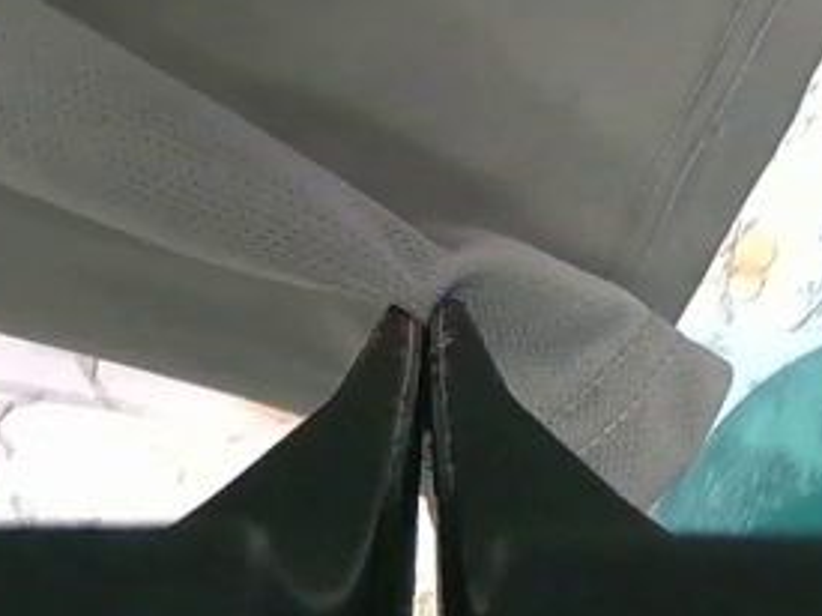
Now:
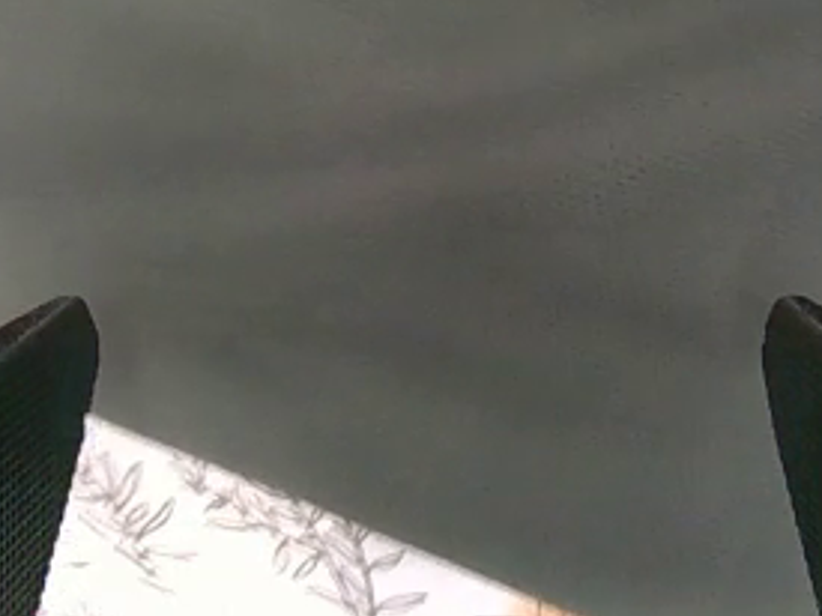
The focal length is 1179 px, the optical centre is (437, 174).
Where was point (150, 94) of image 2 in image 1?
out of view
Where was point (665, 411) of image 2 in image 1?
[316, 131]
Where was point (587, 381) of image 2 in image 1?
[251, 114]
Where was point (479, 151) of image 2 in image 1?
out of view
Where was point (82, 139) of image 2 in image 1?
out of view
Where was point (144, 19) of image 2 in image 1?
out of view
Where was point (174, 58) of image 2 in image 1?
out of view
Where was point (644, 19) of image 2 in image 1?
out of view
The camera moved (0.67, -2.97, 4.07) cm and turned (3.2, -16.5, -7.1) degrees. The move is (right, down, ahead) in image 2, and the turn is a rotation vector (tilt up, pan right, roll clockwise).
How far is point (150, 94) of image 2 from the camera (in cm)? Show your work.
Match in image 1: out of view, so can't triangulate
Depth by eye ≈ 16.8 cm
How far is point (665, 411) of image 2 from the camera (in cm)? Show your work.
Match in image 1: (316, 131)
Lens distortion: small
Corrected for the turn = (316, 131) rotated by (-3.2, 16.5, 7.1) degrees = (660, 204)
Disparity in y = 204 − 411 = -207 px
Pixels from centre = 204 − 174 = 30 px
Depth = (focal length × move down − pixels from centre × move ahead) / disparity = (1179 × (-2.97) − 30 × 4.07) / (-207) = (-3501.63 − 122.1) / (-207) = -3623.73 / (-207) = 17.5 cm
